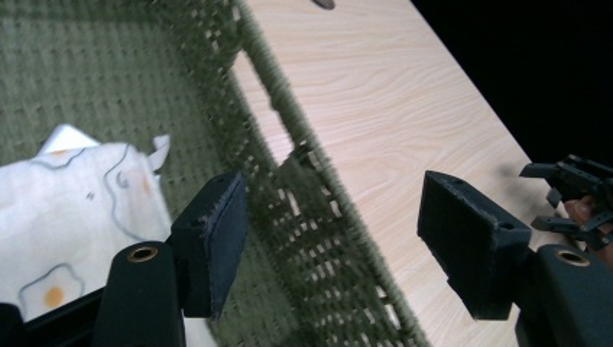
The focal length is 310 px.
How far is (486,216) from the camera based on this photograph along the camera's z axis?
72 mm

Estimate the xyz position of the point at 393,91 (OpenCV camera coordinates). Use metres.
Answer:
(0.123, -0.115, 0.441)

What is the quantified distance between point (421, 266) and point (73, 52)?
0.36 meters

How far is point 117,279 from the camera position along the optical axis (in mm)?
58

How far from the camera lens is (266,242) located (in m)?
0.24

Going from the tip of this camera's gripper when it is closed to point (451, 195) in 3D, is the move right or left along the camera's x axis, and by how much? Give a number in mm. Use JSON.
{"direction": "right", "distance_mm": 30}

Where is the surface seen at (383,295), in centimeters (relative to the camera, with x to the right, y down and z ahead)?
(3.6, 5.7, 14.7)

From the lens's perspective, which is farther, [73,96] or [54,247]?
[73,96]

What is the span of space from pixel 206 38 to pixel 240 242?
0.19 metres

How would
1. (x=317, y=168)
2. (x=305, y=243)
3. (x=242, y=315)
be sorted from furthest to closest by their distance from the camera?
(x=242, y=315)
(x=305, y=243)
(x=317, y=168)

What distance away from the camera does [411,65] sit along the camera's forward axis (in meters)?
0.50

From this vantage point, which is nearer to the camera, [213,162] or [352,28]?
[213,162]

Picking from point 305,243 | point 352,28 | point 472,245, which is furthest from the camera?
point 352,28

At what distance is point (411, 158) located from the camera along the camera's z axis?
39.0cm

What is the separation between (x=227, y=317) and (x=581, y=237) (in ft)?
1.39

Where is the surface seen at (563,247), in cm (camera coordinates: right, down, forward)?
(5.4, 1.6, 6.6)

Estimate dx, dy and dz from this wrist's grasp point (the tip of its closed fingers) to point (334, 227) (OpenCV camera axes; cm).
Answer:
(0.5, 2.1, 5.1)

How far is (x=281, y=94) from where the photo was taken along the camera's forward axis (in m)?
0.17

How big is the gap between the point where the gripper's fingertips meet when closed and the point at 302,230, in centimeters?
8.5

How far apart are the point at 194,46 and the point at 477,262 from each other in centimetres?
25.9

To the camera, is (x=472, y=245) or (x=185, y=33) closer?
(x=472, y=245)

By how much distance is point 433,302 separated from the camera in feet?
0.99

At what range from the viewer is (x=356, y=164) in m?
0.34

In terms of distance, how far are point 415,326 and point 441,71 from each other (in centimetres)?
50.1

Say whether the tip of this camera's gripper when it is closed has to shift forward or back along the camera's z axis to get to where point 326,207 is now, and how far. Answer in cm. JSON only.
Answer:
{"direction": "forward", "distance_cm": 5.3}

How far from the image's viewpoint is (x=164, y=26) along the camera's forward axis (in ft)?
0.98

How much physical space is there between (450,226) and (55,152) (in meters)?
0.22
